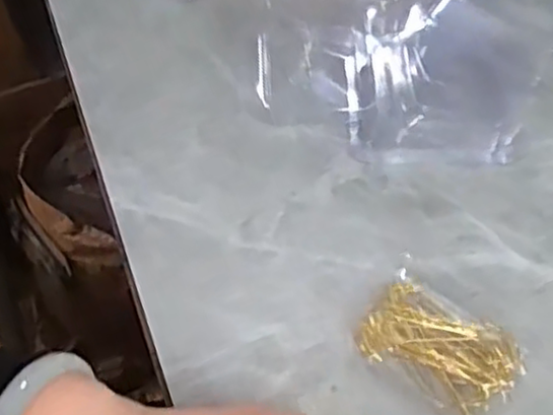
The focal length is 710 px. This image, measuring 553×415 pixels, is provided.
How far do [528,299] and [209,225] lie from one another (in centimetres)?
16.6

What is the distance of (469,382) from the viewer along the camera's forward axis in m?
0.325

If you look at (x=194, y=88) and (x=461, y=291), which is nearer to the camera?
(x=461, y=291)

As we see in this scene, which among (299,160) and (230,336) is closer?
(230,336)

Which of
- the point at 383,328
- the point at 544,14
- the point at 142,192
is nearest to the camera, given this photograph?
the point at 383,328

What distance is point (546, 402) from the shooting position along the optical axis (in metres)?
0.330

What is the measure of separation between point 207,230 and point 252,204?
0.091ft

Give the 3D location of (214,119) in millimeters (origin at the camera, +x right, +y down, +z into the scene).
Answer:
(-35, -50, 402)

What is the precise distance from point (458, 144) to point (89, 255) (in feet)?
1.447

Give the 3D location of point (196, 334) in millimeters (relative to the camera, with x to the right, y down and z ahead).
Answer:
(-39, 62, 343)

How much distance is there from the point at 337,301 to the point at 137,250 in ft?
0.344

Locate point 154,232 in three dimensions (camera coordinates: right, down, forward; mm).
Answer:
(-63, 13, 366)

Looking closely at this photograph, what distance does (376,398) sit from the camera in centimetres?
33.1

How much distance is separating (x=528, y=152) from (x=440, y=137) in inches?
1.86

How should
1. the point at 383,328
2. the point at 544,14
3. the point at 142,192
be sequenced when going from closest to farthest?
the point at 383,328 < the point at 142,192 < the point at 544,14

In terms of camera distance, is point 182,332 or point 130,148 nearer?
point 182,332

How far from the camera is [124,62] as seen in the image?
417 mm

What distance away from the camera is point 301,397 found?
13.12 inches

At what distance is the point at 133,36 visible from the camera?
1.399 feet

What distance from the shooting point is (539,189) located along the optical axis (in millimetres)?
385

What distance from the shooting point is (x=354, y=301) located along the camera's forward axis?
35.2cm

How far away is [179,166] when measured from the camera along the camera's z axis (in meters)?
0.385

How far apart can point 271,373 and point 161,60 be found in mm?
196
